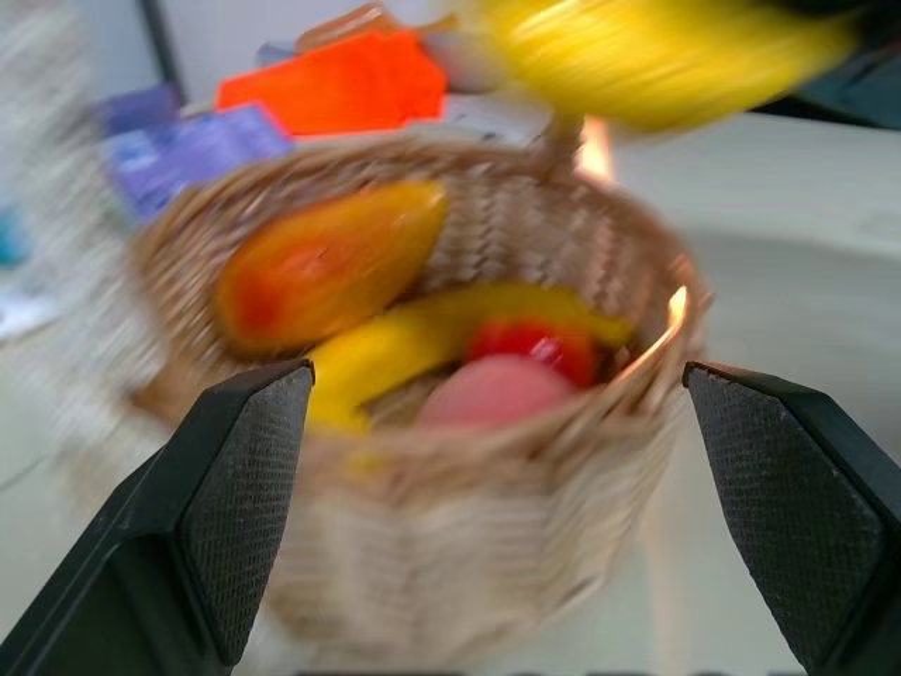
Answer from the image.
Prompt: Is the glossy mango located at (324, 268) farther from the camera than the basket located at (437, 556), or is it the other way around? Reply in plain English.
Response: Seen from the camera, of the glossy mango located at (324, 268) and the basket located at (437, 556) the further one is the glossy mango.

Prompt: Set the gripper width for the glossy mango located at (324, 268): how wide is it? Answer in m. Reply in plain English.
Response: To fit around the glossy mango located at (324, 268), the fingers should spread 0.056 m.

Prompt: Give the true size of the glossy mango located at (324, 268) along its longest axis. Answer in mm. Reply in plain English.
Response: The overall length of the glossy mango located at (324, 268) works out to 108 mm.

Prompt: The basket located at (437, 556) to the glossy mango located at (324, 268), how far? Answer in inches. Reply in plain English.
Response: A straight line from the basket located at (437, 556) to the glossy mango located at (324, 268) would be 5.5 in long.

